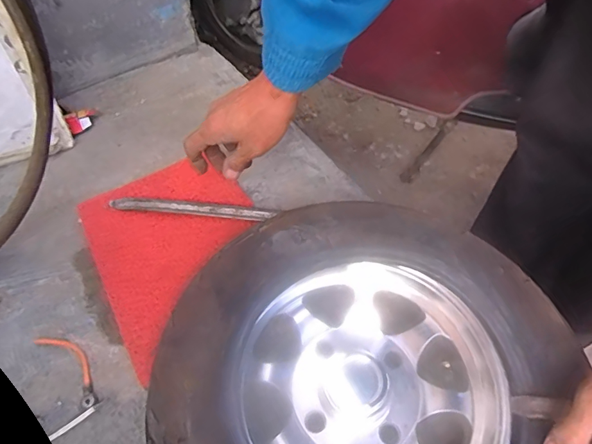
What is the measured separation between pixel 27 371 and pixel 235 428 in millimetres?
283

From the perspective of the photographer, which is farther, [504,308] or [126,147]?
[126,147]

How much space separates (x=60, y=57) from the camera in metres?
0.714

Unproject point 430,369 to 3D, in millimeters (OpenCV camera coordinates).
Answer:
(135, 148, 452)

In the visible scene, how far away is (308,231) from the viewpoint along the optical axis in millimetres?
471

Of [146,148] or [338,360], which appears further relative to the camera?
[146,148]

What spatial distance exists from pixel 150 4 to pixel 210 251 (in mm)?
456

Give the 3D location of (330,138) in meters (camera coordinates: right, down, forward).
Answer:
(0.098, -0.234, 1.258)

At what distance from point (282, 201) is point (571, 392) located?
399 mm

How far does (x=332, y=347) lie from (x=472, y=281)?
15.9cm

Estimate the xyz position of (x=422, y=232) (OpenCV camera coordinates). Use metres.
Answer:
(0.134, 0.011, 0.477)

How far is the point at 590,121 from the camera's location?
565 mm

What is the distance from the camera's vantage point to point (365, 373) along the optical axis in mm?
457

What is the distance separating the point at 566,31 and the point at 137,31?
0.647 m

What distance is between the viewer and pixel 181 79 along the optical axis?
804 mm

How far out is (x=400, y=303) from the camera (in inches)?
19.29

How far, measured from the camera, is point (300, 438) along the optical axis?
422 mm

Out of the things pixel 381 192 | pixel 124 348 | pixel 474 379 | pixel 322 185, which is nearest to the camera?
pixel 474 379

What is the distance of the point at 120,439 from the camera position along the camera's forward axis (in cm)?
46.6

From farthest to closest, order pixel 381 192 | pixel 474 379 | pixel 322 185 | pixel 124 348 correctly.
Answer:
pixel 381 192, pixel 322 185, pixel 124 348, pixel 474 379

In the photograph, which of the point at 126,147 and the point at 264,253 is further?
the point at 126,147

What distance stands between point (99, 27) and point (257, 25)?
537 mm

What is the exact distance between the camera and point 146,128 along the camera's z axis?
73.4cm
